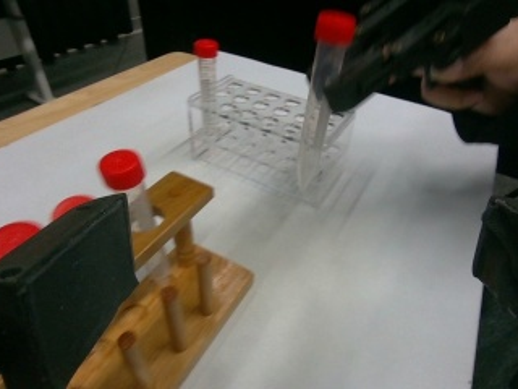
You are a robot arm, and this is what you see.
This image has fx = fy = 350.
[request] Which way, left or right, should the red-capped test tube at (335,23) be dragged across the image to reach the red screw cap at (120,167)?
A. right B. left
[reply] B
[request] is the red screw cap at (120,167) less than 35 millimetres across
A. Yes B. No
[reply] A
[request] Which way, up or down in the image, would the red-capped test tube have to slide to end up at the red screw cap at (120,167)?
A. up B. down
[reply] B
